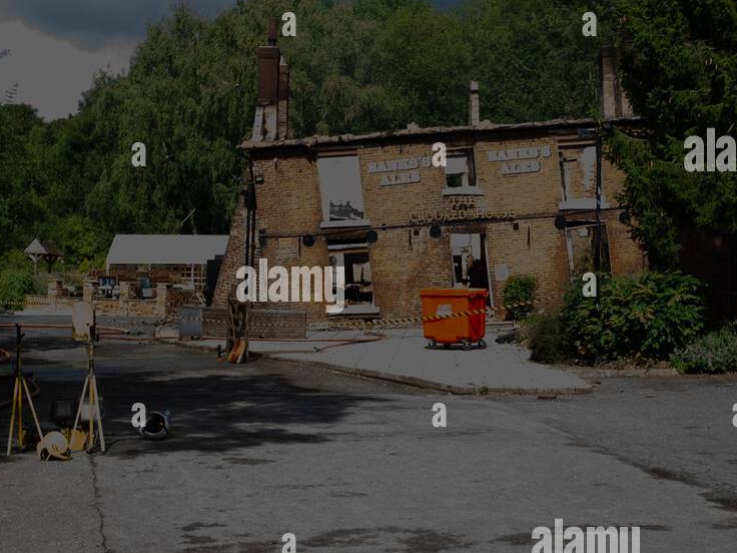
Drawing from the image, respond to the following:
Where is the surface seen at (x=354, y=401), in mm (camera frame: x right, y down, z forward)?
(-207, 1901, 16515)

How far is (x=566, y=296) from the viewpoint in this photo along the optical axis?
2369 centimetres

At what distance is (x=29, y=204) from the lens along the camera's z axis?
55979 millimetres

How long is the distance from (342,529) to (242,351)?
16.7 meters

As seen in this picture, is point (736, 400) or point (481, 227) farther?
point (481, 227)

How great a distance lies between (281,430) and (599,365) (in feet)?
35.0

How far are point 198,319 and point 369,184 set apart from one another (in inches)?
396

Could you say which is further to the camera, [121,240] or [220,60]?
[121,240]

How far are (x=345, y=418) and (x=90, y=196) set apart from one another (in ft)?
177

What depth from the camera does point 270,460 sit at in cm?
1071

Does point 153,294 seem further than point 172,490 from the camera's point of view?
Yes

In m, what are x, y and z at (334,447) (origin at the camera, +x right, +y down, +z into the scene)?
(-0.36, 1.84, 11.65)

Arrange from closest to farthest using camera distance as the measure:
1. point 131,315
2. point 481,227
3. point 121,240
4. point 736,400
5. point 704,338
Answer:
point 736,400 → point 704,338 → point 481,227 → point 131,315 → point 121,240

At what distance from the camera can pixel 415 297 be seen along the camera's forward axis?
127 feet

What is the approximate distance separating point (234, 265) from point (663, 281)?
2118 centimetres

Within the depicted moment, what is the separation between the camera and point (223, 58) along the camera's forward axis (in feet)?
197

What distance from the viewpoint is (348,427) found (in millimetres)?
13400

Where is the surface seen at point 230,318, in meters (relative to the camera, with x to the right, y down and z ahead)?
(-3.28, 0.99, 25.72)

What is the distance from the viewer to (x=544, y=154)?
3846cm

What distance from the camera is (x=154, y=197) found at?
61654mm

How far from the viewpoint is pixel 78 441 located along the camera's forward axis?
1103cm

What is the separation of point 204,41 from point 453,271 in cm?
3014

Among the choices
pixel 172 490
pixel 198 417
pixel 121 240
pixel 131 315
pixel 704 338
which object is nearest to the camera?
pixel 172 490
